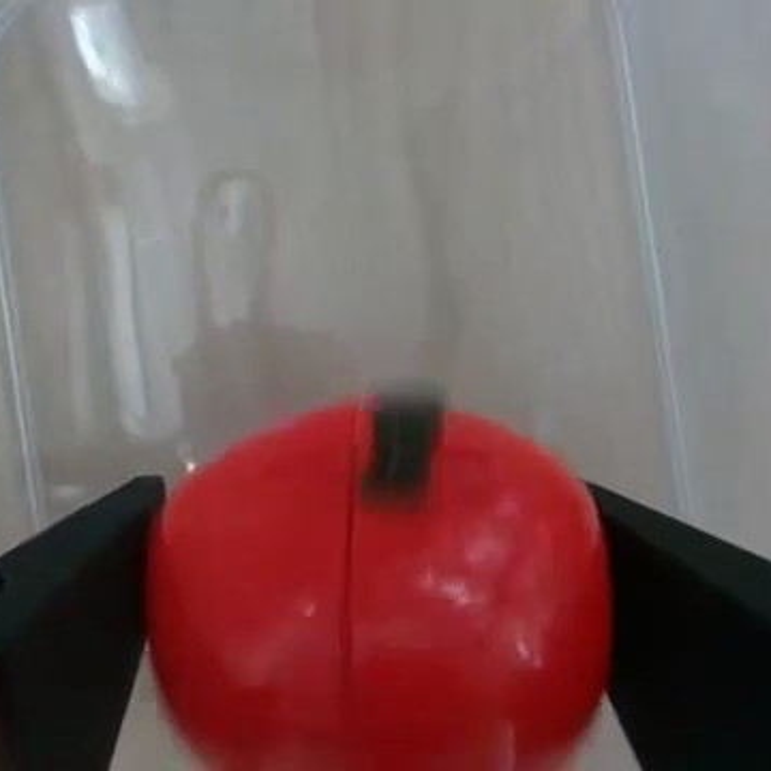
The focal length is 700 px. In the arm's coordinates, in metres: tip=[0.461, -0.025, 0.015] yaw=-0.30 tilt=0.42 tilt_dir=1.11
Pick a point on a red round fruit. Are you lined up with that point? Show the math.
Red round fruit: pixel (380, 579)
Where the gripper would land: (363, 512)
Offset right in the picture: about -0.004 m
Offset up in the picture: about -0.002 m
Picture right, in the arm's axes = (cos(yaw), sin(yaw)) = (cos(-0.30), sin(-0.30)) = (0.955, -0.296)
Picture up, in the arm's axes = (-sin(yaw), cos(yaw)) = (0.296, 0.955)
Move = offset right * picture right + offset up * picture up = -0.004 * (0.955, -0.296) + (-0.002) * (0.296, 0.955) = (-0.004, -0.001) m
Target = tip + move = (0.461, -0.025) + (-0.004, -0.001) = (0.457, -0.026) m
Length of the move = sqrt((-0.004)^2 + (-0.001)^2) = 0.004 m
Lined up (within 0.02 m)? 0.004 < 0.02, so yes
